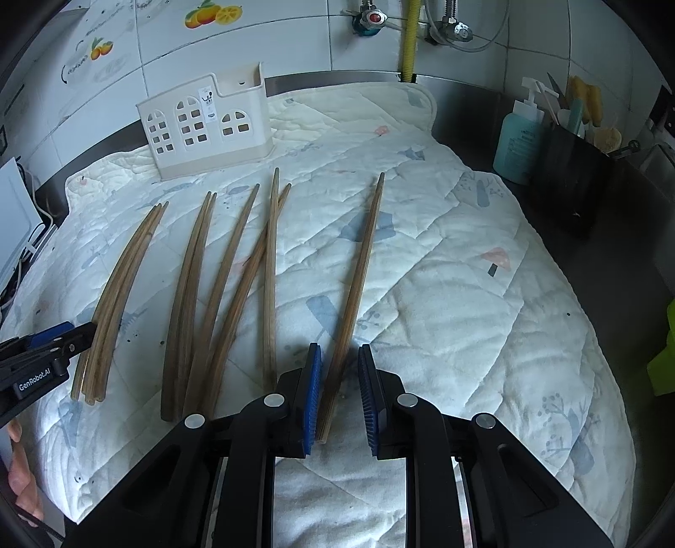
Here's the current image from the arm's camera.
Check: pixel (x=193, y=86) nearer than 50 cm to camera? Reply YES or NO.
YES
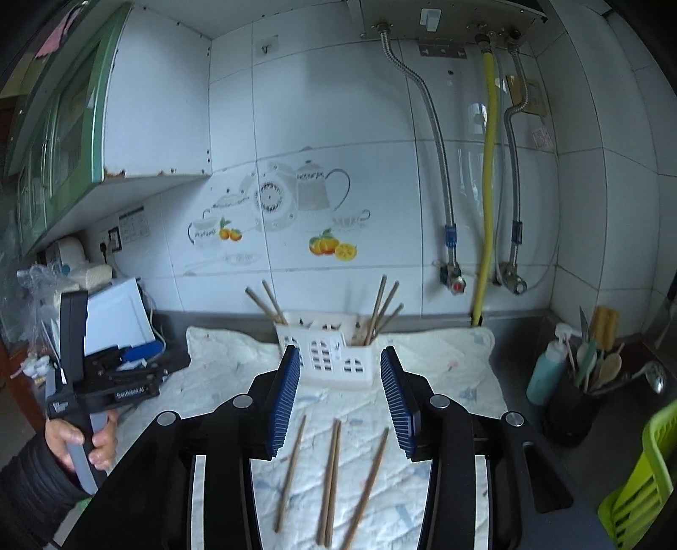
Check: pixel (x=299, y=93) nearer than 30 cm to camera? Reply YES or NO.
NO
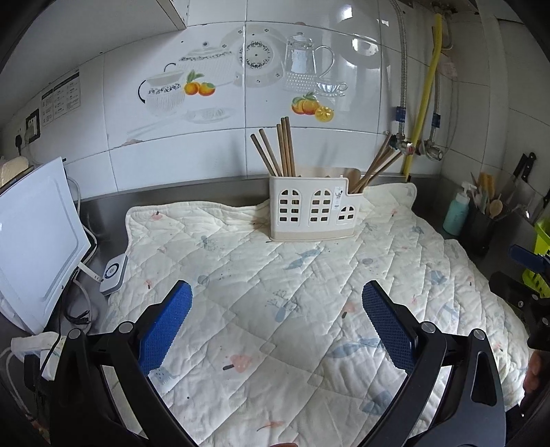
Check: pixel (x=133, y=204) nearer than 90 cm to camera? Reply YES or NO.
YES
